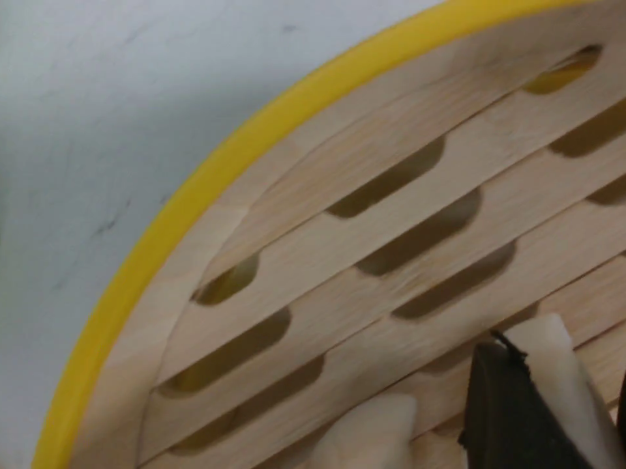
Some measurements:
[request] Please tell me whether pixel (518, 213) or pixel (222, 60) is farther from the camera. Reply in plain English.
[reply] Of pixel (518, 213) and pixel (222, 60), the one with the larger depth is pixel (222, 60).
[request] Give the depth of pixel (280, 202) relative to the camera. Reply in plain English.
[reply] The camera is separated from pixel (280, 202) by 13.3 centimetres.
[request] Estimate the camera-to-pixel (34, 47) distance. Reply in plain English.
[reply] In camera coordinates, pixel (34, 47) has a depth of 18.4 centimetres.
